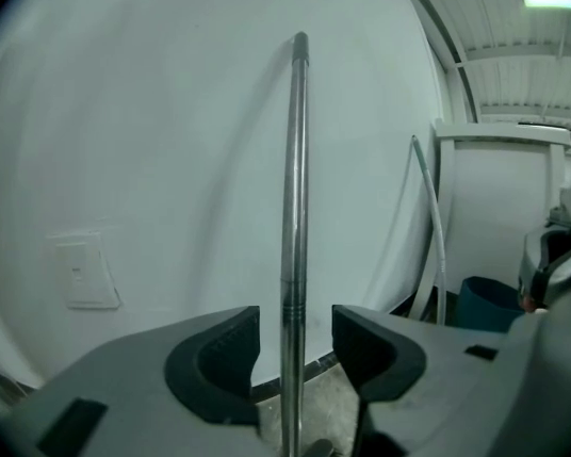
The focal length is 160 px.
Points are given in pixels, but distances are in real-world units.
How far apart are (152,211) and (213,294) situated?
4.87 inches

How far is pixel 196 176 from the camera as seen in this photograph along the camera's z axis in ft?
0.520

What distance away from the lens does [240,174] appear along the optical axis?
0.178m

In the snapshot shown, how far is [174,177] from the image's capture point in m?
0.148

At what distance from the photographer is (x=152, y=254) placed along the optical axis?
0.502 feet

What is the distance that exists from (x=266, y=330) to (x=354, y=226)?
24.3 cm

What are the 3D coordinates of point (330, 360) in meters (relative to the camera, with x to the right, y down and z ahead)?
(0.116, 0.359, 0.353)

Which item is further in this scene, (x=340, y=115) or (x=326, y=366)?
(x=326, y=366)

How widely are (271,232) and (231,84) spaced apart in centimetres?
19.1

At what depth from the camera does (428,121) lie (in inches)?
15.00

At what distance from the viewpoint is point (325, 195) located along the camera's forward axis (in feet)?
0.781

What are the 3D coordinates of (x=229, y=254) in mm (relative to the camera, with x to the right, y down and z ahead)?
(-69, 32, 194)

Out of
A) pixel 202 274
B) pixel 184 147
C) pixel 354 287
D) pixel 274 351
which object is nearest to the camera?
pixel 184 147

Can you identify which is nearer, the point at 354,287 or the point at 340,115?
the point at 340,115

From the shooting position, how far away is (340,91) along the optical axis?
207mm

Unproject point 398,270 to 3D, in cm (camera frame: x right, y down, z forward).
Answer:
(34.7, 13.1, 42.0)

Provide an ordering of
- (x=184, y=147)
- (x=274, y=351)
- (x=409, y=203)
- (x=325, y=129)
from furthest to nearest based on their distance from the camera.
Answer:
1. (x=409, y=203)
2. (x=274, y=351)
3. (x=325, y=129)
4. (x=184, y=147)

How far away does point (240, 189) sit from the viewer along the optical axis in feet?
0.598

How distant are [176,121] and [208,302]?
217 mm

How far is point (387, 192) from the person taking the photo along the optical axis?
310mm

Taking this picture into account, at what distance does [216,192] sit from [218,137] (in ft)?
0.200

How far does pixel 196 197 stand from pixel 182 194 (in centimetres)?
1.5
